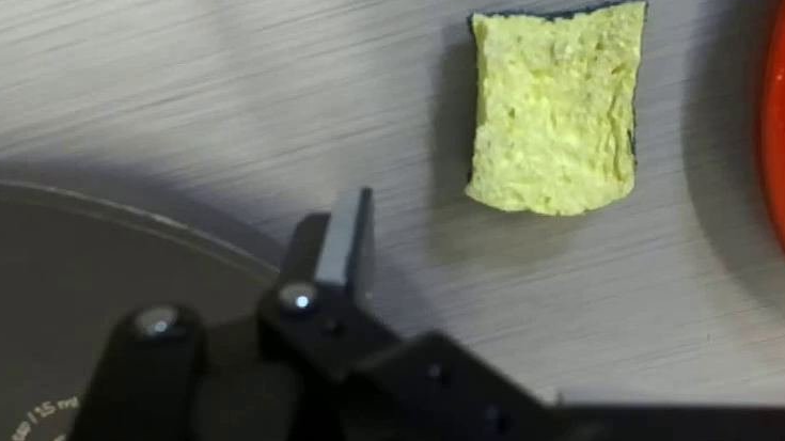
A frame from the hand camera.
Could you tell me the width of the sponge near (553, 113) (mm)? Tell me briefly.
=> Side to side, the width of the sponge near (553, 113) is about 48 mm.
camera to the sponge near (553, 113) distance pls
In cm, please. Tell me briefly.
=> Along the camera's viewing axis, the sponge near (553, 113) is 24.1 cm out.
